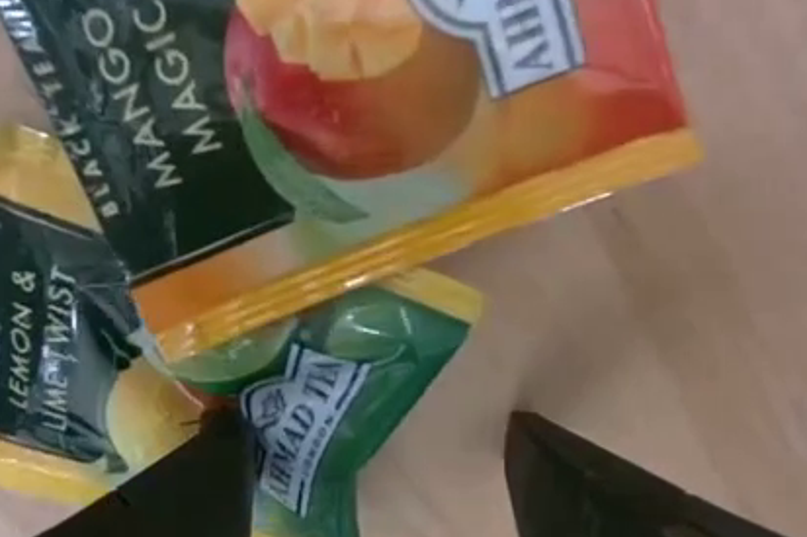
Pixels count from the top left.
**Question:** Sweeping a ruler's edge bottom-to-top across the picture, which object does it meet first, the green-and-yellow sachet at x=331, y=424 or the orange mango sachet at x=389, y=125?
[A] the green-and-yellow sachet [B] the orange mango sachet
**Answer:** A

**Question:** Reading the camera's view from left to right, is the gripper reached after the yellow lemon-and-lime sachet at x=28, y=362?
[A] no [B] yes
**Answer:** B

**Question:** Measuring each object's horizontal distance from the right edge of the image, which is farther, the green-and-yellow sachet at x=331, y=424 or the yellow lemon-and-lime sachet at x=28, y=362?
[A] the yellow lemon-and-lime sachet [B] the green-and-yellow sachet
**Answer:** A

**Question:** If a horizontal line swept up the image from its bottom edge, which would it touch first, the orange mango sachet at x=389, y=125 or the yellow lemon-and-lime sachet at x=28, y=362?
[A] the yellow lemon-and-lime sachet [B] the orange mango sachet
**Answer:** A

